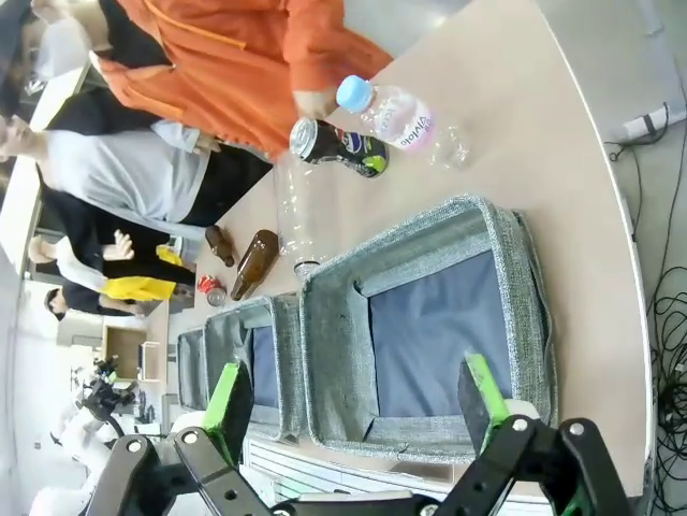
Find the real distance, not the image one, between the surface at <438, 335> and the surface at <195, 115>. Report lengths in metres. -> 0.660 m.
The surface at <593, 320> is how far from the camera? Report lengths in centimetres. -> 28.6 cm.
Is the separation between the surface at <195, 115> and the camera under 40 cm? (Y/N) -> N.
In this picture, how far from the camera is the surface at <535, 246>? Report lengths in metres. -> 0.342 m.
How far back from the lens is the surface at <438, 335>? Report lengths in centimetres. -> 41.6 cm.
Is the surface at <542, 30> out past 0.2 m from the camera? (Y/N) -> Y.
